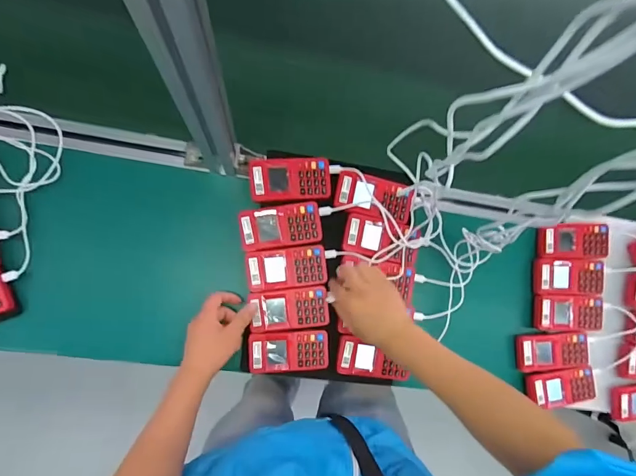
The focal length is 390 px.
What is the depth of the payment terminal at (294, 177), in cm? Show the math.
Edges: (249, 181), (330, 179)
True size ≈ 12.5 cm
Size in the image = sqrt((330 - 249)^2 + (181 - 179)^2) = 81 px
Depth = focal length * true size / size in the image = 390 * 12.5 / 81 = 60.2 cm
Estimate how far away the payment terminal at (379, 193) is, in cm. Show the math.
Edges: (335, 186), (411, 205)
True size ≈ 12.4 cm
Size in the image = sqrt((411 - 335)^2 + (205 - 186)^2) = 78 px
Depth = focal length * true size / size in the image = 390 * 12.4 / 78 = 62.0 cm
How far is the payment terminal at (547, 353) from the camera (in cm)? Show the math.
Edges: (515, 354), (588, 350)
True size ≈ 12.9 cm
Size in the image = sqrt((588 - 515)^2 + (354 - 350)^2) = 73 px
Depth = focal length * true size / size in the image = 390 * 12.9 / 73 = 68.9 cm
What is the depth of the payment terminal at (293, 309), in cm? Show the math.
Edges: (247, 301), (327, 294)
True size ≈ 12.3 cm
Size in the image = sqrt((327 - 247)^2 + (301 - 294)^2) = 80 px
Depth = focal length * true size / size in the image = 390 * 12.3 / 80 = 60.0 cm
